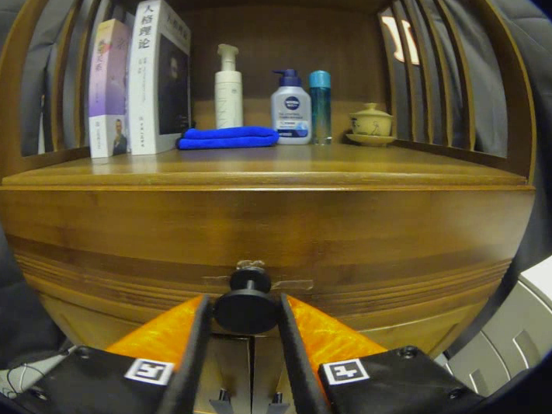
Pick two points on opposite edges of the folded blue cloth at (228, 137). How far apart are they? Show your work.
True size ≈ 13.6 cm
Endpoints: (178, 140), (278, 135)
Apparent size = √((278 - 178)² + (140 - 135)²) = 100 px
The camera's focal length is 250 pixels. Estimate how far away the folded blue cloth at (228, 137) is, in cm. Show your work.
Distance = focal length · true size / apparent size = 250 · 13.6 / 100 = 34.0 cm
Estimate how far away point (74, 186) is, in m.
0.164
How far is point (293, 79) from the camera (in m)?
0.352
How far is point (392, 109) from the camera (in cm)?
43.4
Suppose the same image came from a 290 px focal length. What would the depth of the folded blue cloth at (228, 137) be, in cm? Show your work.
Distance = focal length · true size / apparent size = 290 · 13.6 / 100 = 39.4 cm
